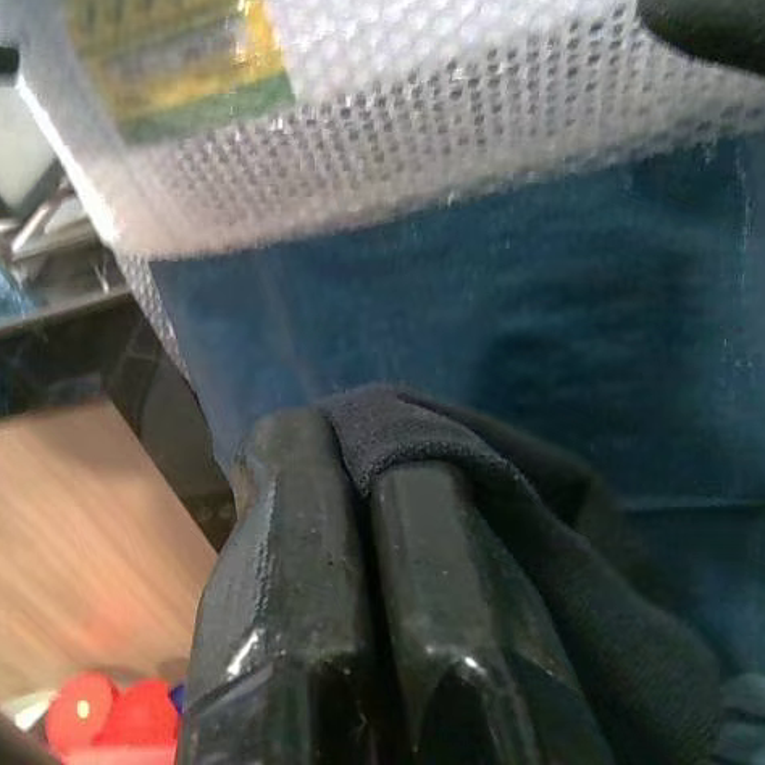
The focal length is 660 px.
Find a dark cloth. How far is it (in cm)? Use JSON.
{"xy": [647, 675], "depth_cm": 9.0}
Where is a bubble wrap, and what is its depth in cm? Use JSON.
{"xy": [439, 96], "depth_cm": 26.0}
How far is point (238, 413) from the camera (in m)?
0.44
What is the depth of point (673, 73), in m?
0.24
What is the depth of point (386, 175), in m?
0.29
